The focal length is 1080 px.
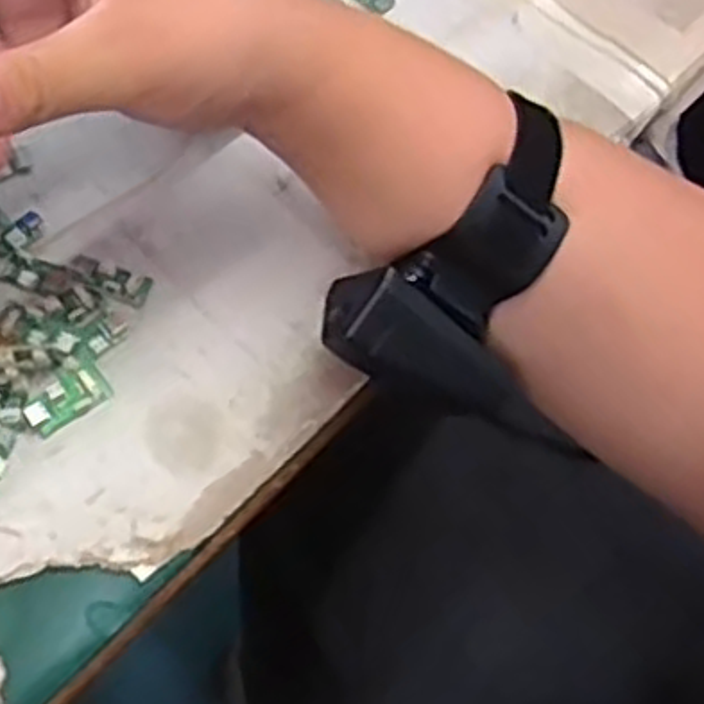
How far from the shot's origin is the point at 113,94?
0.306 metres

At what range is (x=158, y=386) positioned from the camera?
41.3 cm

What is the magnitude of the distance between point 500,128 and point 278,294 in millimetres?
114

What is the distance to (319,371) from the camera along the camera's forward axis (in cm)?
42.0

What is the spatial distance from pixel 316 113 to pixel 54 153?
0.145m

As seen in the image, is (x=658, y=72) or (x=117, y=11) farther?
(x=658, y=72)

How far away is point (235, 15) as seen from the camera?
324 mm

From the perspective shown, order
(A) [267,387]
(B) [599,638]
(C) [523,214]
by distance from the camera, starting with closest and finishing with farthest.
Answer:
(C) [523,214] < (A) [267,387] < (B) [599,638]

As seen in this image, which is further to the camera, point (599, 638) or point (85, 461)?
point (599, 638)

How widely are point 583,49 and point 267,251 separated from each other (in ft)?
0.622

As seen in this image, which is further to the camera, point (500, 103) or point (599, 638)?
point (599, 638)

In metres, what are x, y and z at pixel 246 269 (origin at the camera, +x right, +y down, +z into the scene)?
(-0.043, -0.034, 0.438)

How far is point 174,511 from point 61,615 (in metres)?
0.051

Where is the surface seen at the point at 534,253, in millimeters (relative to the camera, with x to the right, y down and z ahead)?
(64, -35, 383)

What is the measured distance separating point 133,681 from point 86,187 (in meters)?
0.739

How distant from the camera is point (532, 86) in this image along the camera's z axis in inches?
19.51

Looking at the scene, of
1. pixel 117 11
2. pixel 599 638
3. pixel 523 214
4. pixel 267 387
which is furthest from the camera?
pixel 599 638

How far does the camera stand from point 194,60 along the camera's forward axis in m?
0.313

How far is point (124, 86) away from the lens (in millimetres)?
306

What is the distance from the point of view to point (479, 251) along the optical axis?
38.4 centimetres

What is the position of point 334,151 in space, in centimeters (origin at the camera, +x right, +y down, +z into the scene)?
(-0.6, -6.8, 36.3)

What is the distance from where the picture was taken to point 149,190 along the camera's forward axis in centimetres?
44.0

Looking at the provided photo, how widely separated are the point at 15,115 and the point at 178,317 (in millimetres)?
148
